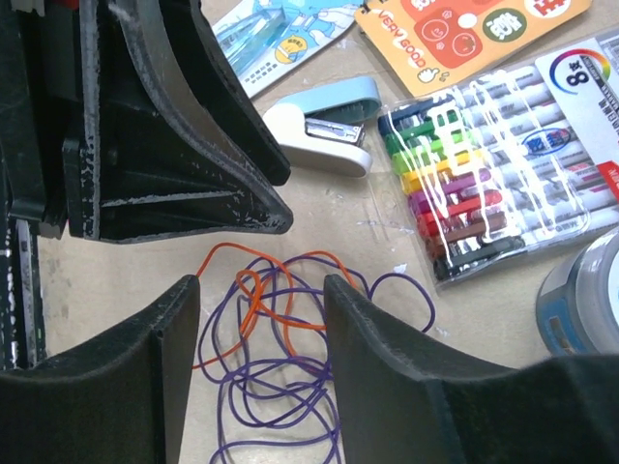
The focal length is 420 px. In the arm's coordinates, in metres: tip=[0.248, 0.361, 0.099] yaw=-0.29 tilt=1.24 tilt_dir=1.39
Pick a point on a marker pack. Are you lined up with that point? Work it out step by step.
Marker pack: at (529, 149)
Going straight down, the gripper lands at: (311, 316)
Offset right in the picture ~ 0.117 m
Offset up in the picture ~ 0.074 m
Picture right, in the arm's axes = (cos(yaw), sin(yaw)) = (cos(-0.29), sin(-0.29)) = (0.958, -0.286)
Picture up, in the arm's axes = (-sin(yaw), cos(yaw)) = (0.286, 0.958)
Move = offset right * picture right + offset up * picture up = 0.117 * (0.958, -0.286) + 0.074 * (0.286, 0.958) = (0.133, 0.037) m
Goal = tip + move = (0.248, 0.361) + (0.133, 0.037) = (0.381, 0.398) m
Distance to move = sqrt(0.133**2 + 0.037**2) = 0.138 m
Lined up (within 0.02 m)? 0.138 >= 0.02, so no
